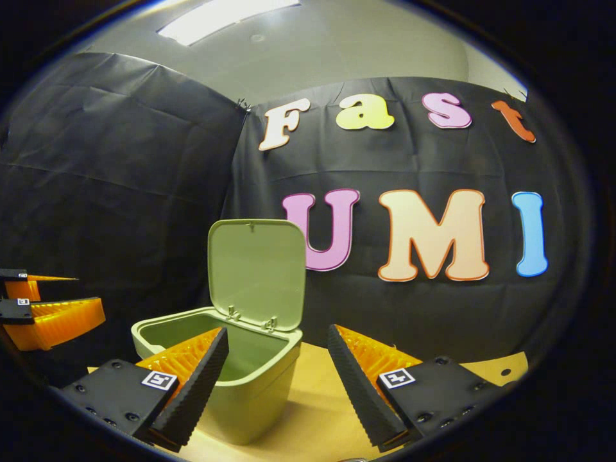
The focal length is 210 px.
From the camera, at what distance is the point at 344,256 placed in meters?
0.661

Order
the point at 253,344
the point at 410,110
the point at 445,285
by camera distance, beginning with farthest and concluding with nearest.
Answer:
the point at 410,110
the point at 445,285
the point at 253,344

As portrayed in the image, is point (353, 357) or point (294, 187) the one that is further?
point (294, 187)

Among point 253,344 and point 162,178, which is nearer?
point 253,344

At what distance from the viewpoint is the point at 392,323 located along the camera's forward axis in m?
0.552

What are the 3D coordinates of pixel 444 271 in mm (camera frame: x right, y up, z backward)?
(419, -131, -508)

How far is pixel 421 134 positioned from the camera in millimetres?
589

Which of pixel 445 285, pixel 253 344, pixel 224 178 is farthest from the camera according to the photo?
pixel 224 178

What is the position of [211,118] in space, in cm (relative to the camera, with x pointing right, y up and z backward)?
(-45.5, 64.8, -78.7)

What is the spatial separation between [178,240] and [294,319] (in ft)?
2.208

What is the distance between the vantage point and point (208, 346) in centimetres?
10.5

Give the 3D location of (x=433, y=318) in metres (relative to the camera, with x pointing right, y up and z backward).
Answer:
(0.402, -0.298, -0.492)

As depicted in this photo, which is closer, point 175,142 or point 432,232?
point 432,232

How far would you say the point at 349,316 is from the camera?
62.0cm

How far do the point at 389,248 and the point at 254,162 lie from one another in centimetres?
73.5

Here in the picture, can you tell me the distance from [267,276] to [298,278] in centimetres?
5.1

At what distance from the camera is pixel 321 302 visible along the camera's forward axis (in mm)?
671

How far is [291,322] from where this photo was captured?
0.943 ft

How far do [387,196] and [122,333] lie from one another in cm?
124.1

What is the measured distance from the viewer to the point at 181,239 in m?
0.723

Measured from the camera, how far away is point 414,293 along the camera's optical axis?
540mm

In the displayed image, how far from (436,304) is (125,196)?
1.126 meters

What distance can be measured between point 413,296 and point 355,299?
19.1 centimetres
